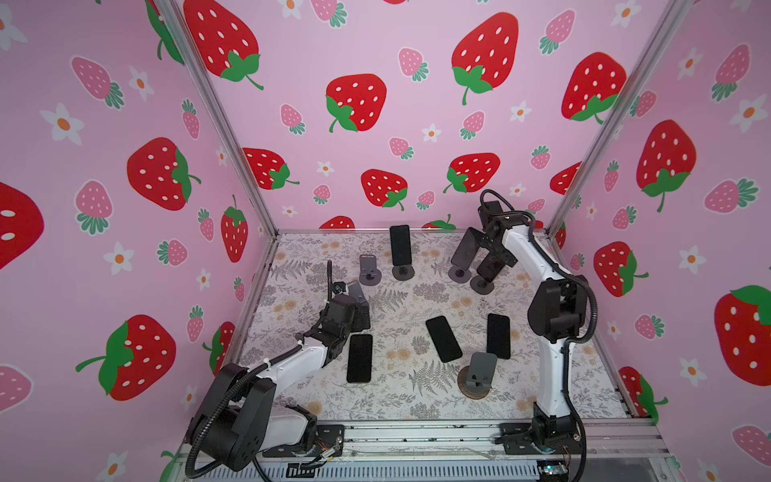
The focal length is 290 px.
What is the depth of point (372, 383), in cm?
84.9
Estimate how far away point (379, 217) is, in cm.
121.9
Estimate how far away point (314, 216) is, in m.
1.222
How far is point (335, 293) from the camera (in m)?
0.787
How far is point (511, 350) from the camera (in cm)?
90.9
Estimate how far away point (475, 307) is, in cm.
100.6
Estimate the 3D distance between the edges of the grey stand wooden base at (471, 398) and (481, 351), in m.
0.156
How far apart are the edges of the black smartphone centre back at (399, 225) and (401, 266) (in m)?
0.145
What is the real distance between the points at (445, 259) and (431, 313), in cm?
25.2
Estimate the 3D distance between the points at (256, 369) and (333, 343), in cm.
20.7
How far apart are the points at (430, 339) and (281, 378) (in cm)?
53.8
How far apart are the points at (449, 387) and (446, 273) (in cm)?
40.8
